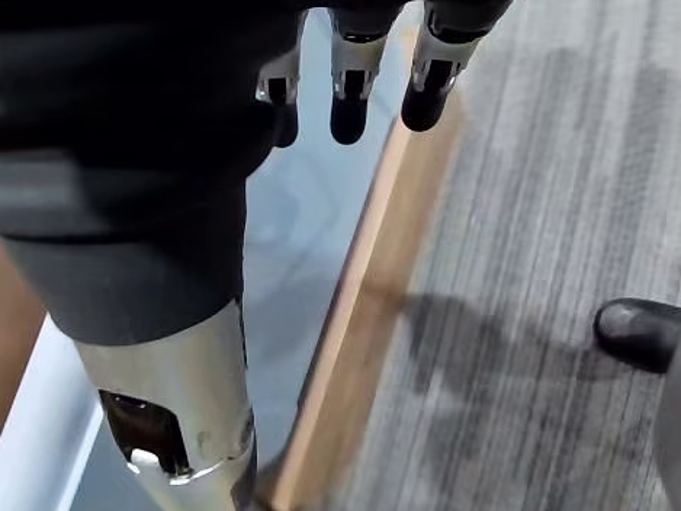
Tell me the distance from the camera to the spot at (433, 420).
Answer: 58.0 cm.
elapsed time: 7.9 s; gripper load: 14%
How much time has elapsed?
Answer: 7.9 s
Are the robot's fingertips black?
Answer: Yes, they're black.
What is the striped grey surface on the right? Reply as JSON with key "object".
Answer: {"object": "carpeted floor"}
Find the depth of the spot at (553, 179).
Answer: 58.5 cm.
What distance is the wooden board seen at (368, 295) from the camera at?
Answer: 48.2 cm.
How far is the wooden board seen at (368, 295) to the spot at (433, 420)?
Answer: 20.9 cm.
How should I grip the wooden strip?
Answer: Across its narrow width, gently.
